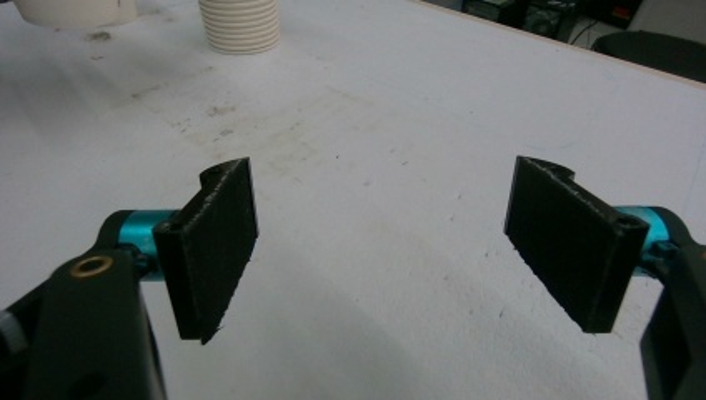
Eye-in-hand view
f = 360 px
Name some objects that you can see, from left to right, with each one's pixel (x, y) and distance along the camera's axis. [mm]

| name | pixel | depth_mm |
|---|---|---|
| white ribbed cup | [230, 25] | 331 |
| black chair | [681, 57] | 894 |

